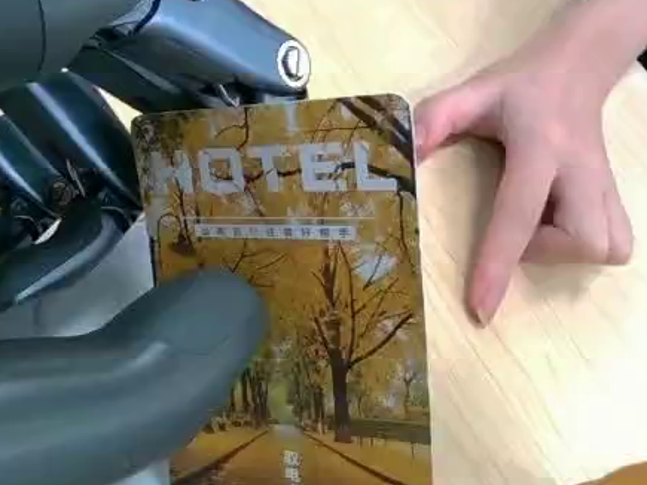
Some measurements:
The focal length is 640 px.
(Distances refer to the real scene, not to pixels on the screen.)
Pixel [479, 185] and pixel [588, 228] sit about forty-eight millimetres from each other.
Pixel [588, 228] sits two hundred eighty-one millimetres from the camera.
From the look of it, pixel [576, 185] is two hundred eighty-five millimetres from the camera.
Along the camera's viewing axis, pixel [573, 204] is two hundred eighty-four millimetres out.
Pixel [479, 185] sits two hundred ninety-eight millimetres from the camera.
